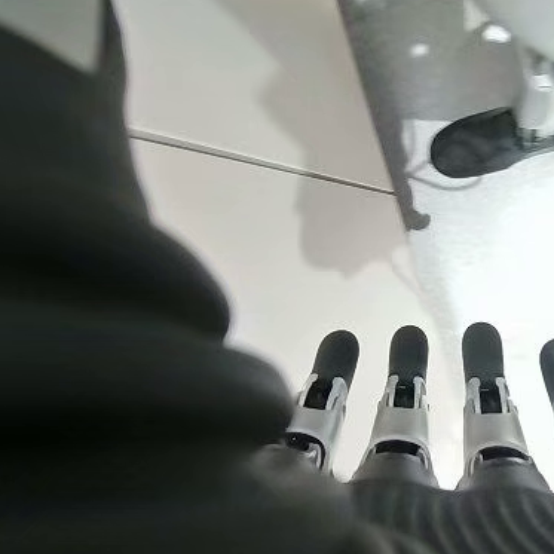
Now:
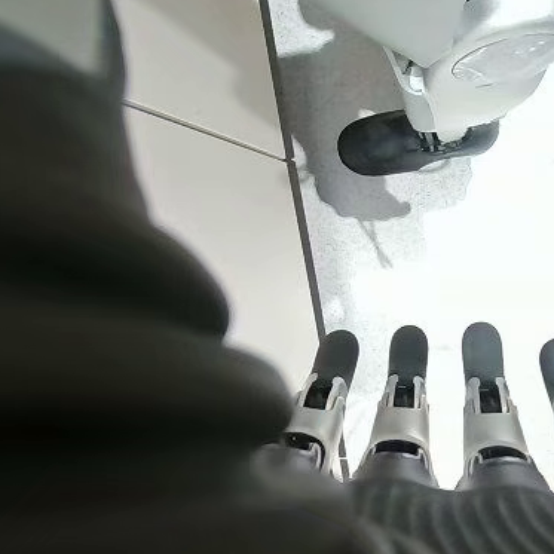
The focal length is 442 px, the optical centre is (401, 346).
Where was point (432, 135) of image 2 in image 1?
[531, 132]
